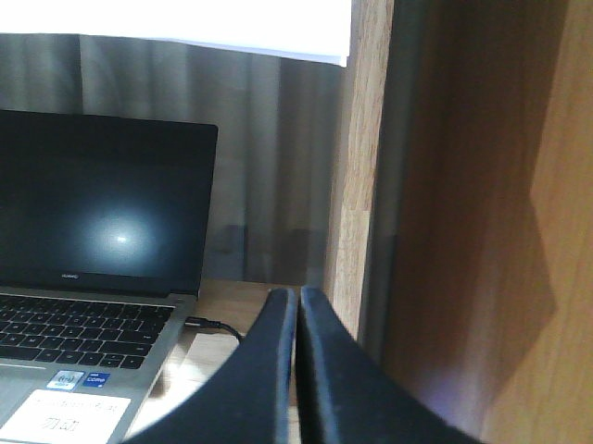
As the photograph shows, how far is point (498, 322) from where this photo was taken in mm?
422

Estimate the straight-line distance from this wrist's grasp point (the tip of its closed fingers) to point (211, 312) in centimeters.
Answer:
42.9

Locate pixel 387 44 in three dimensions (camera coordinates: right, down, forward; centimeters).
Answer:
(5.7, -10.1, 28.7)

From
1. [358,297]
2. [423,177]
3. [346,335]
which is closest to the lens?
[346,335]

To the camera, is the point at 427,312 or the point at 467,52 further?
the point at 427,312

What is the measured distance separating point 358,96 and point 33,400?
335 millimetres

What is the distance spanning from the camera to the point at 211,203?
707 mm

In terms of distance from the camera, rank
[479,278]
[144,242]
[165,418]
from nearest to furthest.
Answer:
[165,418] < [479,278] < [144,242]

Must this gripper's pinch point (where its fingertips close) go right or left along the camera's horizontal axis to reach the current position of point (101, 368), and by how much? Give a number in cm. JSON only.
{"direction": "left", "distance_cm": 16.8}

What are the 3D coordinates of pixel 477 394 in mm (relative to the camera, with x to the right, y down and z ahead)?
(179, 185, 455)

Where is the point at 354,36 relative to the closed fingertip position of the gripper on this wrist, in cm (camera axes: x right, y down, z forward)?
(3.7, -13.9, 17.3)

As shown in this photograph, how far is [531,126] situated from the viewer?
15.35 inches

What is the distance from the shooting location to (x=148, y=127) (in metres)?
0.57

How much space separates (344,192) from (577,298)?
0.601 feet

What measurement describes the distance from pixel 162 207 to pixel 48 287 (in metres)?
0.15

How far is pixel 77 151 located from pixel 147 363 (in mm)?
286

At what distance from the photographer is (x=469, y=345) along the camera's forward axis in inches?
18.75

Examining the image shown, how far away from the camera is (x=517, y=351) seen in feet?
1.29

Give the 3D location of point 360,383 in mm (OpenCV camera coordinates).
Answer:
(11, 29, 76)

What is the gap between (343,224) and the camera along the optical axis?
1.019 ft

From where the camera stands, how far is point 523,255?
38.7cm

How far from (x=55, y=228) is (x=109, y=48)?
277 mm

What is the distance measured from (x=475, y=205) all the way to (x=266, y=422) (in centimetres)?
45.0

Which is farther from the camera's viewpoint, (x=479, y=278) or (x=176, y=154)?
(x=176, y=154)

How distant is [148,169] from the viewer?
55.6 cm

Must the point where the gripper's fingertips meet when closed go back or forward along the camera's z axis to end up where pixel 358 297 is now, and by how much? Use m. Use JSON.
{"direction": "forward", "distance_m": 0.205}

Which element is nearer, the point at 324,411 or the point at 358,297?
the point at 324,411
